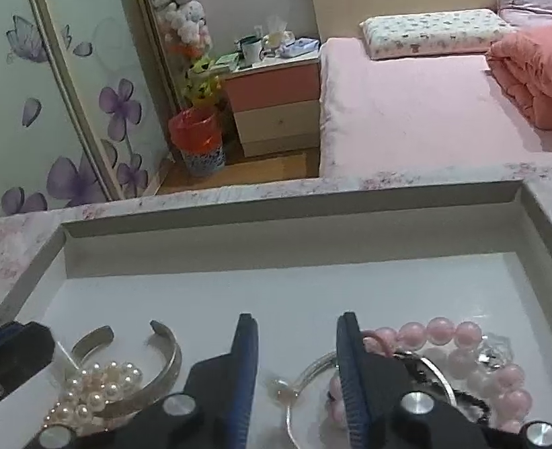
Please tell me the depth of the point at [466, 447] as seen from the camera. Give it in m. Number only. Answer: 0.062
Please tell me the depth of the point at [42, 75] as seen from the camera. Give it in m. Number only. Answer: 1.247
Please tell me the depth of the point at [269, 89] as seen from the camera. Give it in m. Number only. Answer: 1.842
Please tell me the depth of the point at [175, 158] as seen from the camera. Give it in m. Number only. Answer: 2.219
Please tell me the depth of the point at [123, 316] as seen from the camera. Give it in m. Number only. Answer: 0.242
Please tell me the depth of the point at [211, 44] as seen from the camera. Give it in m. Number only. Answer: 2.058
